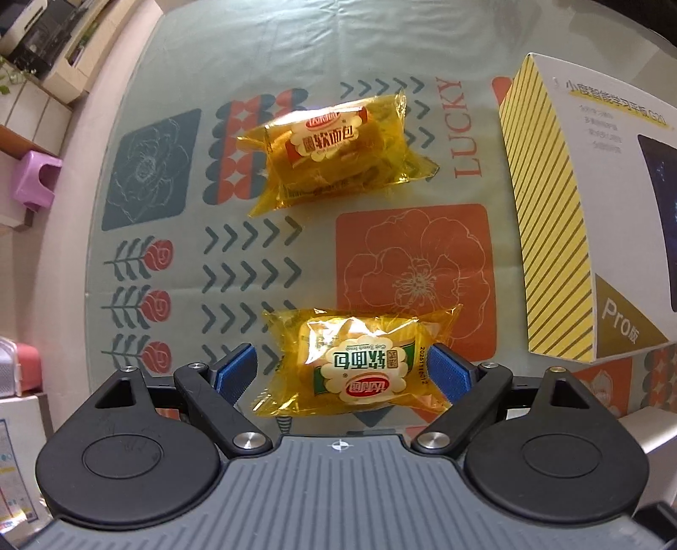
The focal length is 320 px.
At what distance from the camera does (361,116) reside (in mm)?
161

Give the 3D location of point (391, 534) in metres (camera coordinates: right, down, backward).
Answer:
(0.008, 0.043, -0.037)

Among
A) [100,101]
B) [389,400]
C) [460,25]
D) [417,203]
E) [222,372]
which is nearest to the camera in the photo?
[222,372]

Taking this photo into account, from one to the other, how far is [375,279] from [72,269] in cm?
28.2

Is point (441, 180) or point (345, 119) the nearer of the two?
point (345, 119)

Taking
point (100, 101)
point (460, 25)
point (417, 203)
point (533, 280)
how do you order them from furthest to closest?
point (100, 101) → point (460, 25) → point (417, 203) → point (533, 280)

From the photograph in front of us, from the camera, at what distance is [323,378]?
140 mm

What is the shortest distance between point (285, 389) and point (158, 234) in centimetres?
15.7

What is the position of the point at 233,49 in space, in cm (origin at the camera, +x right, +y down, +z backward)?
(-10.6, -21.7, -23.8)

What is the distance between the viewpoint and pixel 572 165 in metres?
0.118

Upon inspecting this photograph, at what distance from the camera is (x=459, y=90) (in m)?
0.206

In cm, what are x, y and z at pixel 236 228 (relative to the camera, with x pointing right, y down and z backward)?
(-7.2, -3.0, -20.7)

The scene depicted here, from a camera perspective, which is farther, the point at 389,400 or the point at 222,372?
the point at 389,400

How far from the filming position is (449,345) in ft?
0.598

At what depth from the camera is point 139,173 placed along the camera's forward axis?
227 mm

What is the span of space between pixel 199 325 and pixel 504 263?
207mm

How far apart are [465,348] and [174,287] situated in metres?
0.202

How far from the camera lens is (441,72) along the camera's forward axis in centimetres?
21.0

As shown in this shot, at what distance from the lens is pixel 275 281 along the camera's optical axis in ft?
0.653

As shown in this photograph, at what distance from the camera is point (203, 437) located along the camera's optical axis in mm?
61

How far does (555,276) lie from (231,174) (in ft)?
0.725

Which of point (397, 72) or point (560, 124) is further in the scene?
point (397, 72)

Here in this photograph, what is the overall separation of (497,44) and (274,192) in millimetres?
250
